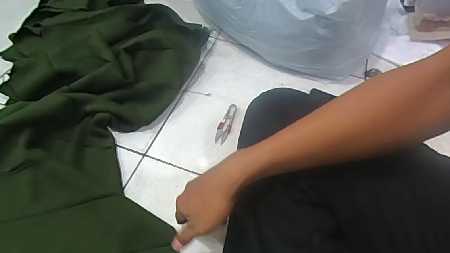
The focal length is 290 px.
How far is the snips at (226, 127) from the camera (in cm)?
62.3
